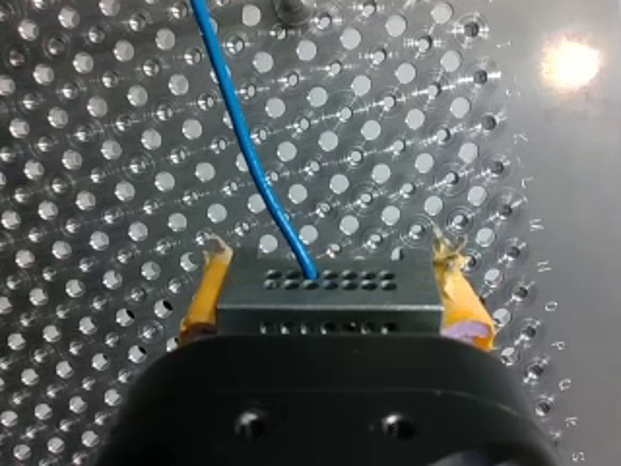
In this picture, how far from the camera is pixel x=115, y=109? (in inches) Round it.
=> 11 inches
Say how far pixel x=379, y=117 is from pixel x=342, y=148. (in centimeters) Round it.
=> 2 centimeters
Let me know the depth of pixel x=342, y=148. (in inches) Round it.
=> 10 inches
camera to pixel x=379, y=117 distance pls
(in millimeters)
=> 260 millimeters
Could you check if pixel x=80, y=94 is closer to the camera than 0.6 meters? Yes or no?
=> yes
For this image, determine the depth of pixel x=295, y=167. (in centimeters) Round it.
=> 27 centimeters
